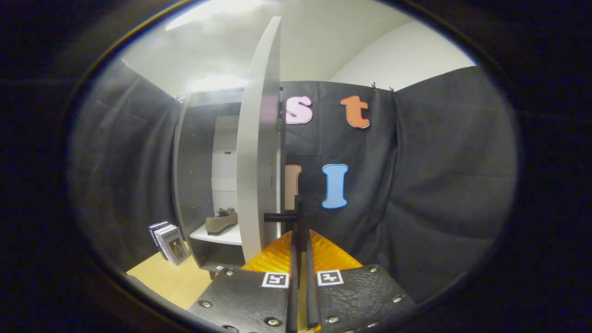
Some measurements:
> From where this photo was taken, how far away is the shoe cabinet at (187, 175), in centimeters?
46.9 centimetres
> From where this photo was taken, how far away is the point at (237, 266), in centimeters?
48.4 centimetres
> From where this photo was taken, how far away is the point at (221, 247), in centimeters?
62.6 centimetres
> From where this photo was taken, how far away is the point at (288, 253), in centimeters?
9.6 centimetres
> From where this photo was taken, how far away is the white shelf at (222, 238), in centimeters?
43.8 centimetres
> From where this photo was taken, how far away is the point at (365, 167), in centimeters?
77.6 centimetres
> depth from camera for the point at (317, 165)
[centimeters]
81.4 centimetres
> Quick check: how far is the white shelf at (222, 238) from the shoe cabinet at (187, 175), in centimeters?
29.5 centimetres
